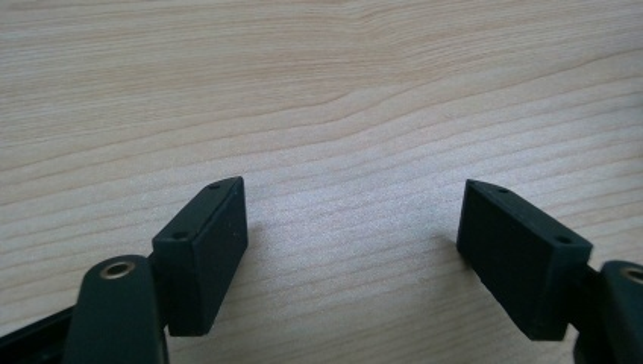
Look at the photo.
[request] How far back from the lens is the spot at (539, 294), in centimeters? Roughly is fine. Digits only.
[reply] 7
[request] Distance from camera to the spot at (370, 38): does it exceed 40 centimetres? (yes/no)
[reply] No.
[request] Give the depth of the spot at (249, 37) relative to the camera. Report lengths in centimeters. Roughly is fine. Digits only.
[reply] 16
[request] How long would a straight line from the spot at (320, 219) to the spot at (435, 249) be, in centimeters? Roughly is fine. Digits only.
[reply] 4
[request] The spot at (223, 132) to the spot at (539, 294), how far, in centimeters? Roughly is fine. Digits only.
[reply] 11
